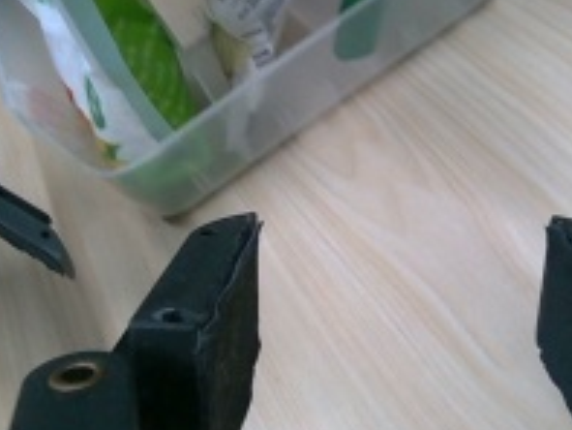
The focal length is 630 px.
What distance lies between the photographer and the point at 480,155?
26.9 cm

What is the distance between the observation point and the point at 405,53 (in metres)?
0.314

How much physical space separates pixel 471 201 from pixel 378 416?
9.6 cm

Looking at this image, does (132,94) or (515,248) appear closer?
(515,248)

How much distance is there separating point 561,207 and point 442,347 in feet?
0.239

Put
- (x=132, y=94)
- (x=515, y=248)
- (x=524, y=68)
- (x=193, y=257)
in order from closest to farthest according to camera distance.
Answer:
(x=193, y=257), (x=515, y=248), (x=132, y=94), (x=524, y=68)

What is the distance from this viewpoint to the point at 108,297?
1.030 ft

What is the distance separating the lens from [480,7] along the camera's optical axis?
31.9 cm

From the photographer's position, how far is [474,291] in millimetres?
236

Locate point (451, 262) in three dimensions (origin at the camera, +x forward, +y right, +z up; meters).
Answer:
(0.247, 0.066, -0.019)

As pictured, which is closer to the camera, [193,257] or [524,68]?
[193,257]

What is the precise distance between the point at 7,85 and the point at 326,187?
14.6 centimetres

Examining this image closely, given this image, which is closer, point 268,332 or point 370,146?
point 268,332

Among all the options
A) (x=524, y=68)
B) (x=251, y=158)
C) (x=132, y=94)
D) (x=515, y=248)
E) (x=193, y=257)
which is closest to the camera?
(x=193, y=257)

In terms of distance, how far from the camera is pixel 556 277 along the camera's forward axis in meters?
0.095

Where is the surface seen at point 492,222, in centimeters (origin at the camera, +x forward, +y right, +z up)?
(24.9, 8.4, -0.3)

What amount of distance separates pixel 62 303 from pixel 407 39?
0.710 feet

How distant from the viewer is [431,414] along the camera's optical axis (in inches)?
8.60

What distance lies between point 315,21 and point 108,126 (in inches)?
5.12

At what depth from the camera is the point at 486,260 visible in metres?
0.241

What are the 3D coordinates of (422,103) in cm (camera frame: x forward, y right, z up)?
(30.0, 6.6, 5.4)

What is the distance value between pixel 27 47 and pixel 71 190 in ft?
0.265

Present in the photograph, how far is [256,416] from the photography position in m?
0.246
